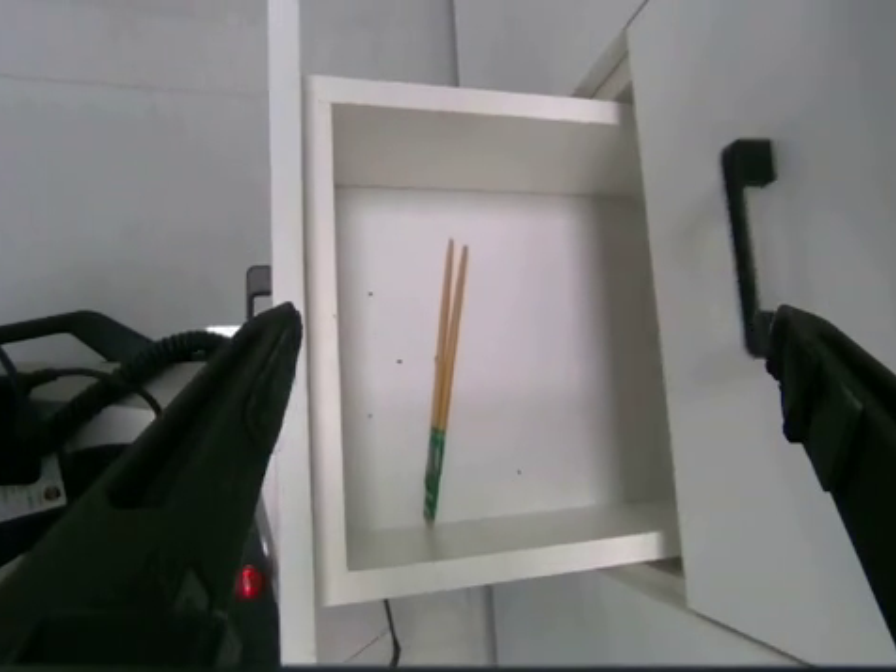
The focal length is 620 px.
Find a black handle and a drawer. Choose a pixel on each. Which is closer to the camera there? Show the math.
Black handle: pixel (748, 157), depth ~ 27.7 cm
Drawer: pixel (496, 170), depth ~ 49.7 cm
Comparison: 27.7 < 49.7
Answer: black handle
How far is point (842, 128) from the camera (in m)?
0.245
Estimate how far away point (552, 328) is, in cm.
53.8
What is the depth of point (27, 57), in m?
0.809
